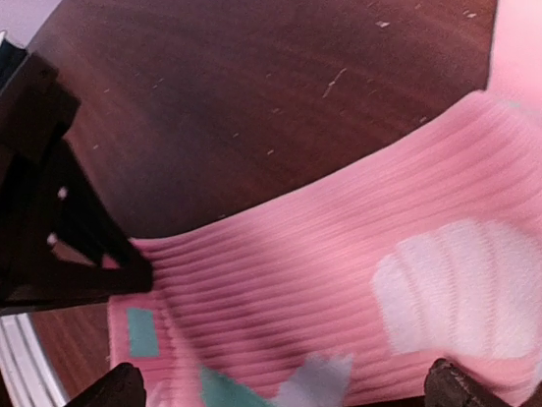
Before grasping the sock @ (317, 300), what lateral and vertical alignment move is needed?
Right 1.3 centimetres / up 0.9 centimetres.
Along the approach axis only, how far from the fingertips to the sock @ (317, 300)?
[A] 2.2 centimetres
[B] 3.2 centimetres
B
